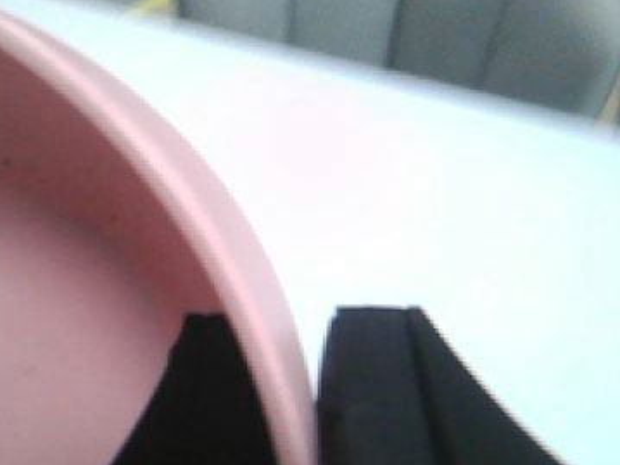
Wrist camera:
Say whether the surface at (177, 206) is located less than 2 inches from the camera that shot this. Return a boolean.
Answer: false
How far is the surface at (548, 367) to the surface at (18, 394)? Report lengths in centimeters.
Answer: 34.5
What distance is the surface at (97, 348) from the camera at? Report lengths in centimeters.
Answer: 15.0
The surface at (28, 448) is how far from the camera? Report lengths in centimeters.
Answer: 15.5
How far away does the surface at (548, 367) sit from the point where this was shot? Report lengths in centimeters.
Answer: 44.9
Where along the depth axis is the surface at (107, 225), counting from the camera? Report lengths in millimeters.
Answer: 141
